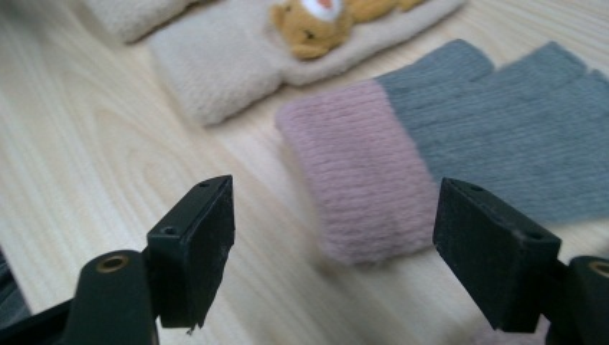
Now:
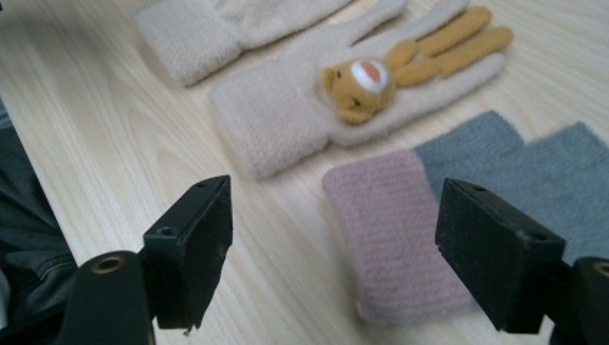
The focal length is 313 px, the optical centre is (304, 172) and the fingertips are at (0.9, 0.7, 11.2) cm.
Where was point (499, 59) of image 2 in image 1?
out of view
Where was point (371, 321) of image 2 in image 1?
[334, 259]
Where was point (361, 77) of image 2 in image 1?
[311, 4]
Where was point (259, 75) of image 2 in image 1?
[203, 20]
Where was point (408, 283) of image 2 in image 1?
[375, 212]
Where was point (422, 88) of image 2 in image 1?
[382, 22]
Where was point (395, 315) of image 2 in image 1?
[362, 249]
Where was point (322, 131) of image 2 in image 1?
[273, 68]
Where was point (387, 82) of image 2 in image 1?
[340, 9]
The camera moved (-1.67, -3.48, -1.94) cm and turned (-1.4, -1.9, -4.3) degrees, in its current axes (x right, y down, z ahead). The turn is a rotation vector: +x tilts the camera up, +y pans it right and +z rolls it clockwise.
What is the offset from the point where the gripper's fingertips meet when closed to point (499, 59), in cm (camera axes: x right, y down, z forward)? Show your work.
Match in image 1: out of view, so can't triangulate
Estimated depth ~ 20.2 cm
Right of the camera = (x - centre x) * depth / focal length = (499 - 304) * 20.2 / 313 = 12.6 cm
Down from the camera = (y - centre y) * depth / focal length = (59 - 172) * 20.2 / 313 = -7.3 cm
Offset = (right, down, depth) - fingertips = (12.6, -7.3, 20.2) - (0.9, 0.7, 11.2) = (11.7, -8.0, 9.0) cm
Between the fingers? no
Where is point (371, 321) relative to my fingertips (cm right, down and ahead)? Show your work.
Match in image 1: (334, 259)
Lens distortion: small
Without the rotation = (334, 259) rotated by (1.4, 1.9, 4.3) degrees = (338, 253)
Parallax in y = 253 - 321 = -68 px
Pixels from centre = 253 - 172 = 81 px
Depth = (focal length * move down - pixels from centre * move ahead) / parallax = (313 * (-3.48) - 81 * (-1.94)) / (-68) = (-1089.24 - (-157.14)) / (-68) = -932.1 / (-68) = 13.7 cm
Right of the camera = (x - centre x) * depth / focal length = (371 - 304) * 13.7 / 313 = 2.9 cm
Down from the camera = (y - centre y) * depth / focal length = (321 - 172) * 13.7 / 313 = 6.5 cm
Offset = (right, down, depth) - fingertips = (2.9, 6.5, 13.7) - (0.9, 0.7, 11.2) = (2.0, 5.8, 2.5) cm
Between the fingers? no
